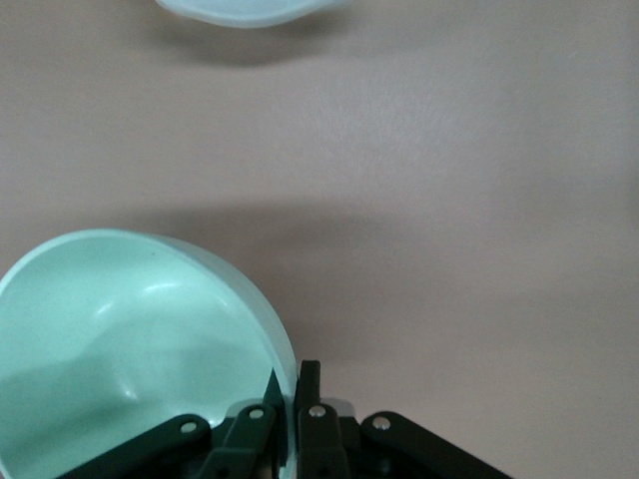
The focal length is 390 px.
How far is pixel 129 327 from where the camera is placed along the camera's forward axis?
193mm

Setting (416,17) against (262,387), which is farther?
(416,17)

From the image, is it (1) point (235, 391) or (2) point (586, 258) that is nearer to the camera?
(1) point (235, 391)

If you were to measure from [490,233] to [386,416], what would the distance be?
162 mm

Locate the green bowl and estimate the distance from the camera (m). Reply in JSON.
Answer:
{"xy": [131, 340], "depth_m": 0.194}

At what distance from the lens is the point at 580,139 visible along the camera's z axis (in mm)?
228

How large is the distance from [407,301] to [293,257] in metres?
0.077

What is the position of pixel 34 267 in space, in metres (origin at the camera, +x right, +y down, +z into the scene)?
(-0.111, 0.010, 0.148)

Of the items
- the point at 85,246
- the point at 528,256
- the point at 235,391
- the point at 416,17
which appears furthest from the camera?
the point at 528,256

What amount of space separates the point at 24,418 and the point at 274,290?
0.132 m

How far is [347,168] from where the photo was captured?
0.756ft

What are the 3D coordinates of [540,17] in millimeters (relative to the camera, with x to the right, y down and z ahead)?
(124, -127, 218)

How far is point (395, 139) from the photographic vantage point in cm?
22.8

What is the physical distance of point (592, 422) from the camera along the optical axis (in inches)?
10.09

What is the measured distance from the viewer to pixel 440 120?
0.226 m

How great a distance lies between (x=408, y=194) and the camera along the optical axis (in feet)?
0.764

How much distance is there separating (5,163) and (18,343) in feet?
0.420

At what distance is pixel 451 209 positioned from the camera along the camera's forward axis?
0.769ft
